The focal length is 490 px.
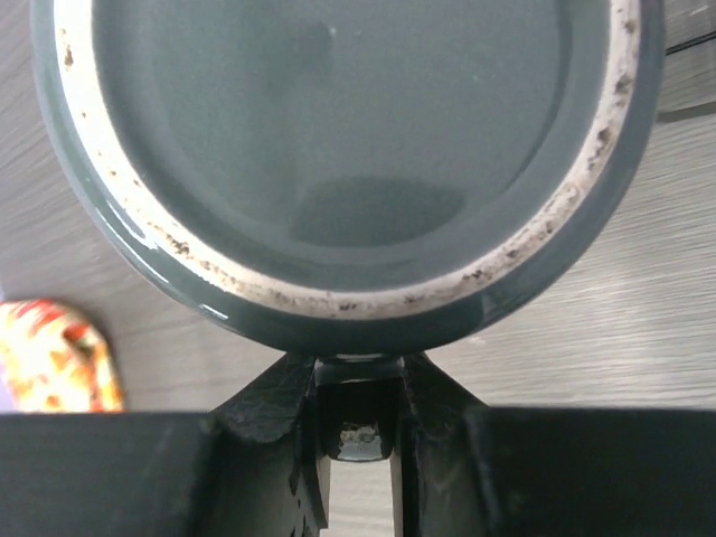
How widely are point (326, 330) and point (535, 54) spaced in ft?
0.192

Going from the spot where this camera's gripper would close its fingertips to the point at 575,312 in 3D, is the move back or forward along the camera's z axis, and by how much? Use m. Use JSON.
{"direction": "forward", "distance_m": 0.140}

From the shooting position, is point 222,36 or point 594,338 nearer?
point 222,36

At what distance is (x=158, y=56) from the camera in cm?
8.3

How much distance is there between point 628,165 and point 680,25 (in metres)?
0.220

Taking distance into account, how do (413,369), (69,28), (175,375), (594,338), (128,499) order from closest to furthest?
(128,499) < (69,28) < (413,369) < (594,338) < (175,375)

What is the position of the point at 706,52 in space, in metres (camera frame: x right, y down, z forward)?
(0.172, -0.107, 0.232)

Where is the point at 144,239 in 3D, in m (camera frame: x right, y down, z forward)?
(-0.036, -0.005, 0.084)

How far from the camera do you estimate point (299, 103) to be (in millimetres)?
82

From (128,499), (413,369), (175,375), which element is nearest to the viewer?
(128,499)

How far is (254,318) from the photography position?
0.085 metres

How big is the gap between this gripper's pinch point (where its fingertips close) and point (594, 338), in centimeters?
19.8

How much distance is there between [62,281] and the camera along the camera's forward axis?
0.576m

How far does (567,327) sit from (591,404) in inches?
2.02

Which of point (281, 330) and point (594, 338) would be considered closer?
point (281, 330)

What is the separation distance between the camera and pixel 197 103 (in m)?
0.084

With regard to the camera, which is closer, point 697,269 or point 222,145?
point 222,145

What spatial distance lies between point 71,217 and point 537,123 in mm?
575

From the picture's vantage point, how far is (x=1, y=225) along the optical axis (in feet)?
2.042

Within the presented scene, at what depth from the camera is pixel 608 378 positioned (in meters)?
0.287

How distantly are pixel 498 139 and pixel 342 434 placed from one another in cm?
6.9

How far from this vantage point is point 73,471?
0.032m

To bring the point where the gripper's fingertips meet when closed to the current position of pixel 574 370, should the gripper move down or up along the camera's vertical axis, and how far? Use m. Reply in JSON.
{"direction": "down", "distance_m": 0.044}

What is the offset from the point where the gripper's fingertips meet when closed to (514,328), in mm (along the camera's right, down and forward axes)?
(100, 19, 162)

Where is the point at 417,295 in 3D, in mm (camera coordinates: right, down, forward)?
(10, 5, 83)

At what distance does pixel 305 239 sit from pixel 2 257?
71.8 cm

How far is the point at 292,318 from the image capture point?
0.277 feet
